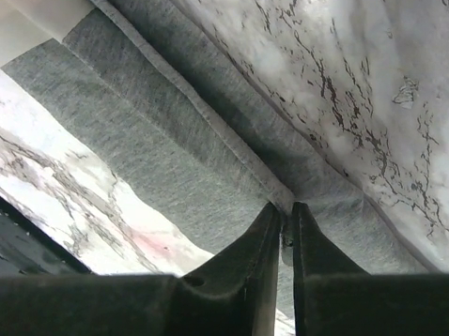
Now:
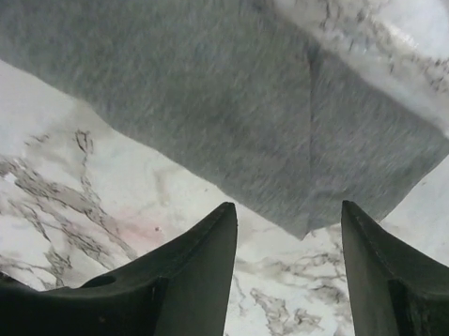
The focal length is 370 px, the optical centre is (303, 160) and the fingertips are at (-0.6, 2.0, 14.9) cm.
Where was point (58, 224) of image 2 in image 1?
[83, 213]
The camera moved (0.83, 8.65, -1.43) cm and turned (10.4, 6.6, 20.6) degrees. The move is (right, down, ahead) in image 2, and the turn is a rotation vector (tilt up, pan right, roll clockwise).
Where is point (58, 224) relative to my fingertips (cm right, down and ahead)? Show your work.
Match in image 1: (83, 213)
Lens distortion: small
With the camera's turn undone = (83, 213) rotated by (-10.4, -6.6, -20.6) degrees = (56, 386)
Shift in y = 386 - 224 = 162 px
Pixels from centre = 386 - 160 = 226 px
Depth = (focal length · move down - pixels from centre · move ahead) / shift = (370 · 8.65 - 226 · (-1.43)) / 162 = (3200.5 - (-323.18)) / 162 = 3523.68 / 162 = 21.8 cm
Right of the camera = (x - centre x) · depth / focal length = (58 - 303) · 21.8 / 370 = -14.4 cm
Down from the camera = (y - centre y) · depth / focal length = (224 - 160) · 21.8 / 370 = 3.8 cm
Offset = (right, down, depth) - fingertips = (-14.4, 3.8, 21.8) - (-0.6, 2.0, 14.9) = (-13.8, 1.8, 6.9) cm
Between the fingers? no
